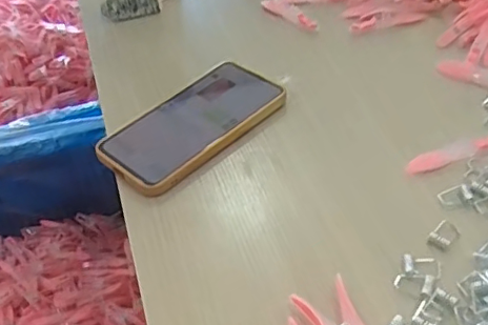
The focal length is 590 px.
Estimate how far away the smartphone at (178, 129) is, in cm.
49.2
